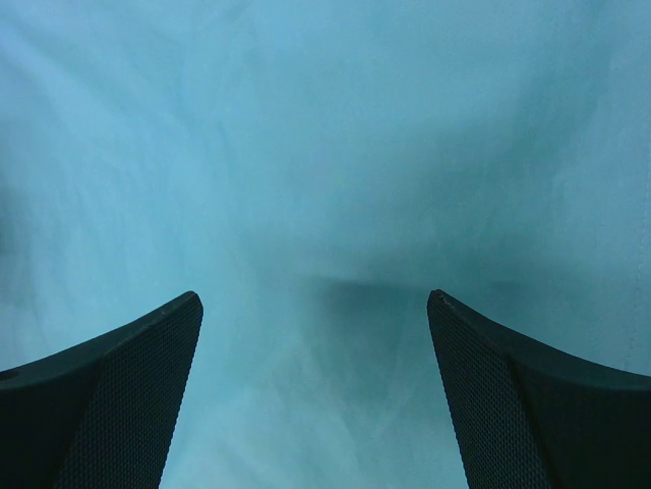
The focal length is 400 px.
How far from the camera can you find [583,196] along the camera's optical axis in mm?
150

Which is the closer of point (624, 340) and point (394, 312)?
point (624, 340)

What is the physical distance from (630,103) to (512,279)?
7.6cm

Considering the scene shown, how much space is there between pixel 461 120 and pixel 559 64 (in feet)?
0.129

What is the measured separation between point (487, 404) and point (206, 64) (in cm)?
21.0

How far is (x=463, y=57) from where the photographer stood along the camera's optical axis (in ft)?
0.531

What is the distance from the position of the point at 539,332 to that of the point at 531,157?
71 millimetres

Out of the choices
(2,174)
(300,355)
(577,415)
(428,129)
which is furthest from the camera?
(2,174)

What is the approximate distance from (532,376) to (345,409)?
0.492ft

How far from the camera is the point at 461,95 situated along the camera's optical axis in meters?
0.164

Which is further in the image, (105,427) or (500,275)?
(500,275)

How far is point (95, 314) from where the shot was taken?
287 millimetres

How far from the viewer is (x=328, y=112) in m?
0.190

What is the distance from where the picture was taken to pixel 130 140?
24.8 centimetres

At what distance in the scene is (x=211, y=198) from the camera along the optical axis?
0.227m

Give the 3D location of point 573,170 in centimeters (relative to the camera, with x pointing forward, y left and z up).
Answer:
(15.1, -9.3, 2.9)

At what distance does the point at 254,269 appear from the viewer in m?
0.220

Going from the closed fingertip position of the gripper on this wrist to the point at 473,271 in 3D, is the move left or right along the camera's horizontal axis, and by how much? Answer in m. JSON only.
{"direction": "right", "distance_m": 0.068}

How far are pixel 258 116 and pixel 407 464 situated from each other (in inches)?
7.51

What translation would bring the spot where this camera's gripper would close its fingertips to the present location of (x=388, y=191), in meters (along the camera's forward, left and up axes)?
(0.034, -0.033, 0.045)

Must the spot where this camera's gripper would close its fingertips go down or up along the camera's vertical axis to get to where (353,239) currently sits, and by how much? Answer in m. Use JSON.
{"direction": "up", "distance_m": 0.023}

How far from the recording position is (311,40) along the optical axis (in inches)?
7.43

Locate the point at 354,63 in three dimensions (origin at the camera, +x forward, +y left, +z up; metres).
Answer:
(0.181, -0.012, 0.083)

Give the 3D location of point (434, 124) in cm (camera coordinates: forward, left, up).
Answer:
(17.0, -4.5, 5.2)

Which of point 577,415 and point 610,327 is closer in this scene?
point 577,415

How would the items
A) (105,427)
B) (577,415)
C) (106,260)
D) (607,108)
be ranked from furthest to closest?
(106,260) > (607,108) > (105,427) > (577,415)

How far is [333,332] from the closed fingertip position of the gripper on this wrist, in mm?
61
